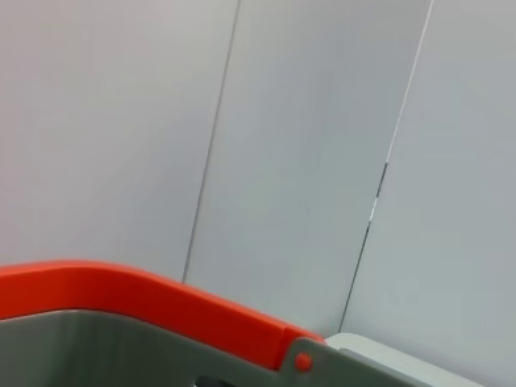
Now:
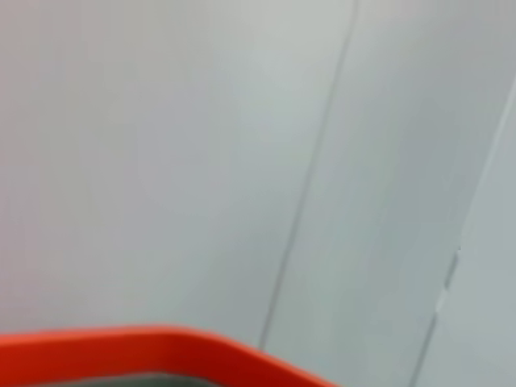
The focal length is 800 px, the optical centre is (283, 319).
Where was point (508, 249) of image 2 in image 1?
[435, 153]
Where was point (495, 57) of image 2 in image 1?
out of view
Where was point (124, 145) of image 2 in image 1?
[4, 62]
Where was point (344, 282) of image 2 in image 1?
[267, 198]
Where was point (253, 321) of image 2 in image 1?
[177, 244]
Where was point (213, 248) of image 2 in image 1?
[121, 170]
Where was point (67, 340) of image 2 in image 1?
out of view
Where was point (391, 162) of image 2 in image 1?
[308, 67]
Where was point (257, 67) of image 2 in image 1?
out of view
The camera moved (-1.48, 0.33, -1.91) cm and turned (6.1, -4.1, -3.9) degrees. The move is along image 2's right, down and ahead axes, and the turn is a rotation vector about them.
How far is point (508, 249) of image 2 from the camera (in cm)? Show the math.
Match in image 1: (435, 153)
Lens distortion: small
Without the rotation = (435, 153) rotated by (-6.1, 4.1, 3.9) degrees = (501, 251)
Disparity in x = 501 − 508 = -7 px, too small to triangulate
Depth ≈ 93.2 cm
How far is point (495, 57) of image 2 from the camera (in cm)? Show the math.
Match in image 1: out of view, so can't triangulate
Depth ≈ 82.5 cm
